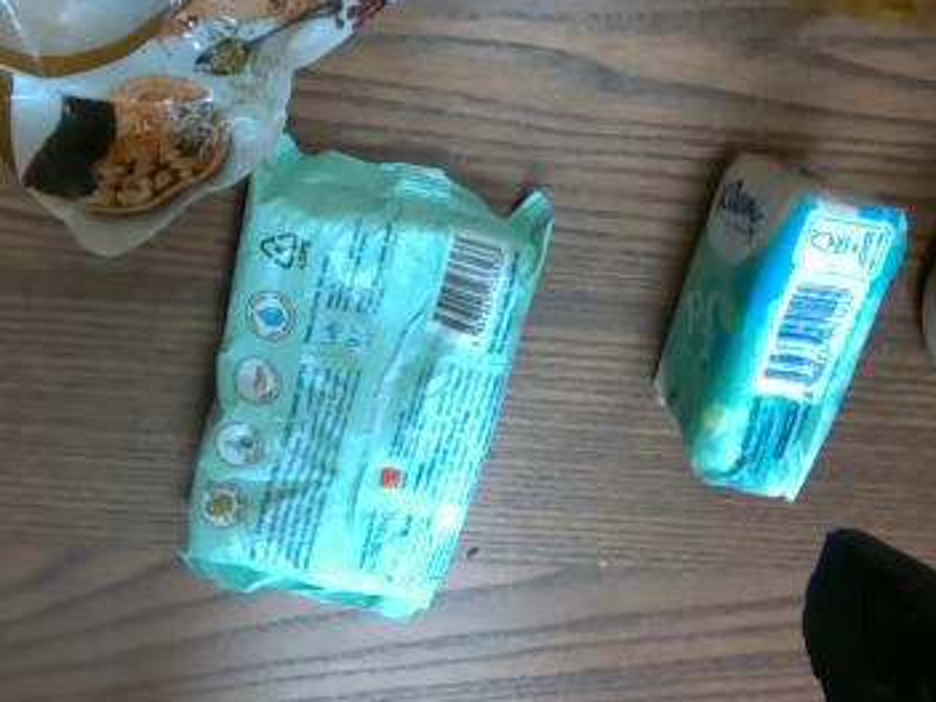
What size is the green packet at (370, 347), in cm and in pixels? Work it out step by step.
True size ~ 12.2 cm
Edges: (319, 597), (409, 165)
Size in the image = sqrt((409 - 319)**2 + (597 - 165)**2) = 441 px
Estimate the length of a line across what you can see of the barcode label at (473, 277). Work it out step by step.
True size ~ 2.5 cm
Edges: (460, 334), (483, 239)
Size in the image = sqrt((483 - 460)**2 + (334 - 239)**2) = 98 px
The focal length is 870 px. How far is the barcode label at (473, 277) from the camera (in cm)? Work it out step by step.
Distance = focal length * true size / size in the image = 870 * 2.5 / 98 = 22.2 cm
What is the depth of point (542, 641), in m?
0.28
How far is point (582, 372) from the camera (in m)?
0.25
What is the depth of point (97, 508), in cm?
26.2
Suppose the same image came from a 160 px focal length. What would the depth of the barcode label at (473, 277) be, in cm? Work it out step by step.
Distance = focal length * true size / size in the image = 160 * 2.5 / 98 = 4.1 cm
